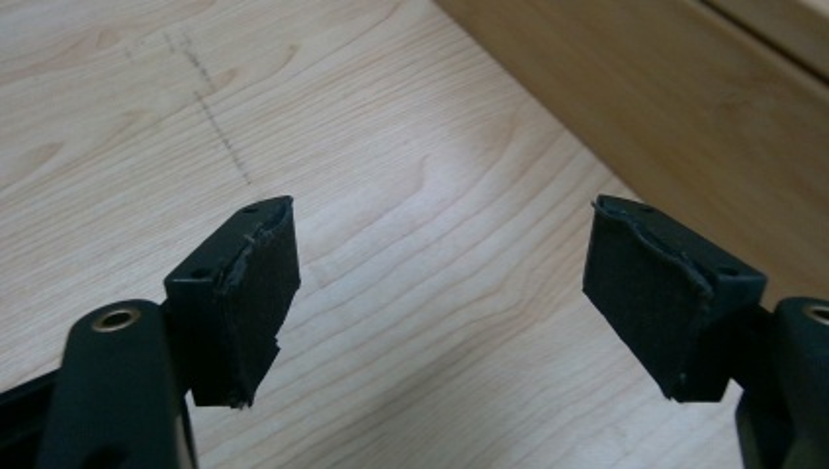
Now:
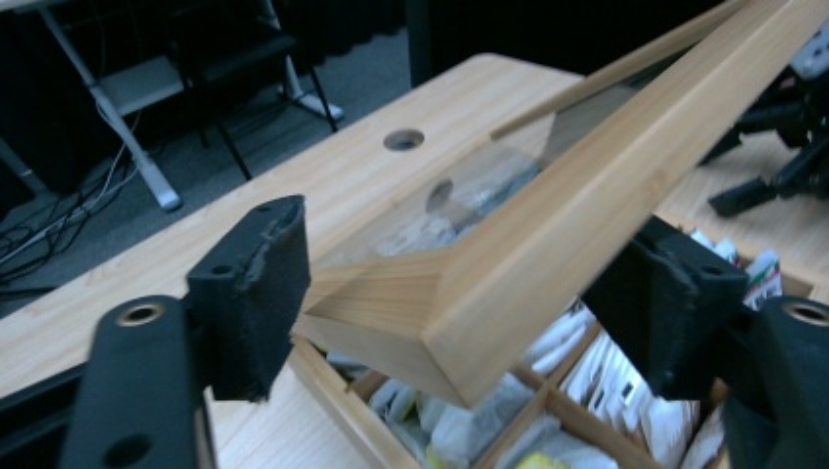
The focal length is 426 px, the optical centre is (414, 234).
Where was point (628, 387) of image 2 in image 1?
out of view
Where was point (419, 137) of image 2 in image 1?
out of view
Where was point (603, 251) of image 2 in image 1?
moved
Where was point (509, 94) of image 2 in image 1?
out of view
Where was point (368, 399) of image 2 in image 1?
out of view
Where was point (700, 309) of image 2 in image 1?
on the gripper
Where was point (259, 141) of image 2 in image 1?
out of view
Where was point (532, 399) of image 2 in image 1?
out of view
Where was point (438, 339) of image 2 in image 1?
moved
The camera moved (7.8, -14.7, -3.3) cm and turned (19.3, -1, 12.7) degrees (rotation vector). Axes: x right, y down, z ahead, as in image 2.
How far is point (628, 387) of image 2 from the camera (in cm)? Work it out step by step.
Same point in image 1: out of view, so can't triangulate
Depth ≈ 19.8 cm
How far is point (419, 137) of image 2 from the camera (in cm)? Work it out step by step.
Same point in image 1: out of view, so can't triangulate
Depth ≈ 51.4 cm
